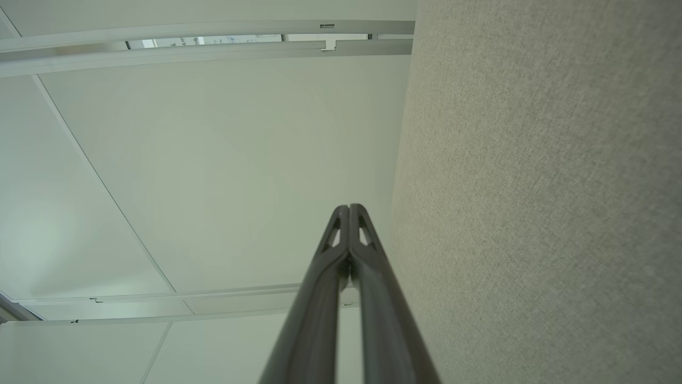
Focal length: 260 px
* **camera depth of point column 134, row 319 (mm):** 1150
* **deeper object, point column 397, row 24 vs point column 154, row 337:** point column 154, row 337
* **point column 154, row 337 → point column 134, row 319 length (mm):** 178
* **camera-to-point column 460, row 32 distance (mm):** 230
